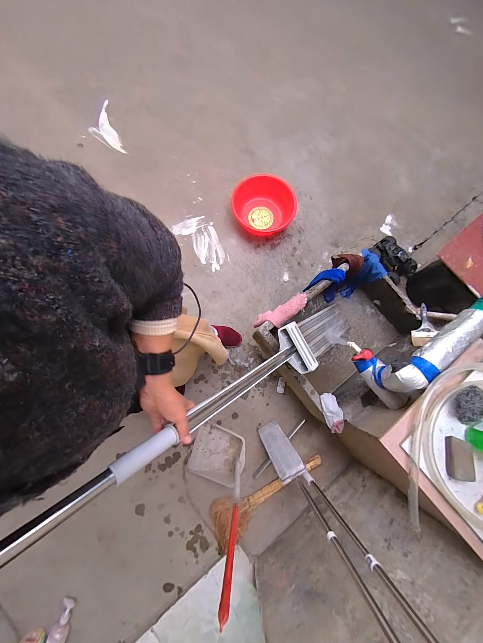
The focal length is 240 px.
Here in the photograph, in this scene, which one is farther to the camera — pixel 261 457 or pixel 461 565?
pixel 261 457

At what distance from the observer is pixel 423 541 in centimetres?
69.2

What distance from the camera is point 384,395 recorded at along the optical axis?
28.73 inches

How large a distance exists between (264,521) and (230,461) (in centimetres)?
31.2

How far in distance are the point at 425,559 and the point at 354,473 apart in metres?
0.43

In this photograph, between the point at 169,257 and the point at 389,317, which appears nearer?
the point at 169,257

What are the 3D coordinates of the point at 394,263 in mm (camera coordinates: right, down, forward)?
(839, -321, 1320)

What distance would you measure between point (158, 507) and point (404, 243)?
1.97 m

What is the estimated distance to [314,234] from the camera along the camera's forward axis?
4.737ft

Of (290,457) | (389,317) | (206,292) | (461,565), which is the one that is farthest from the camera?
(206,292)

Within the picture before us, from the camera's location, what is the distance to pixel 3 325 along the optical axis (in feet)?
0.43

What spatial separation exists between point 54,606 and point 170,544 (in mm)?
545

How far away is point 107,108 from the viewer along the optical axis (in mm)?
1440

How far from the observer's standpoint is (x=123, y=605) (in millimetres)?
1047

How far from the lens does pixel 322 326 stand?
934 mm

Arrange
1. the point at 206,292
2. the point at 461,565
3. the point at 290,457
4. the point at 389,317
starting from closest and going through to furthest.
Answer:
the point at 461,565 < the point at 290,457 < the point at 389,317 < the point at 206,292

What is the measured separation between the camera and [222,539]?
1.09m

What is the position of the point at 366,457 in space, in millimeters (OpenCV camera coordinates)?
(547, 595, 1044)

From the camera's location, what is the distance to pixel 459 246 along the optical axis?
1.08 meters

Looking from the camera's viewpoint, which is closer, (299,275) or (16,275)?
(16,275)

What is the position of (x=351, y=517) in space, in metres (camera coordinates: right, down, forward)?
(0.430, 0.765, 0.930)

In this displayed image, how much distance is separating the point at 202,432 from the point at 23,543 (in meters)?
0.97

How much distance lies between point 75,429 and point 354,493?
1191 mm
